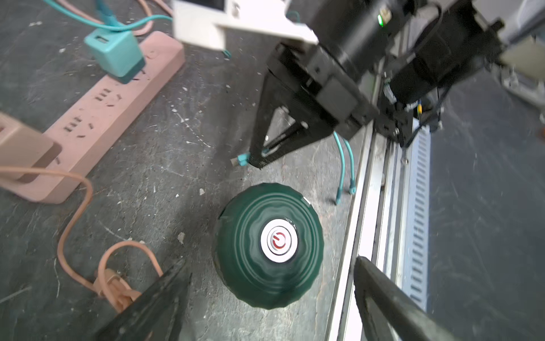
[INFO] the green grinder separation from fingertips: 1.1in.
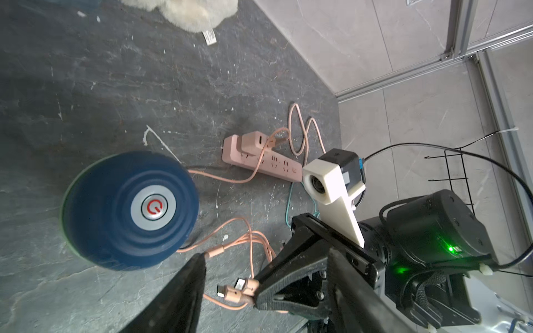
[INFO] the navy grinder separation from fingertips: 3.8in.
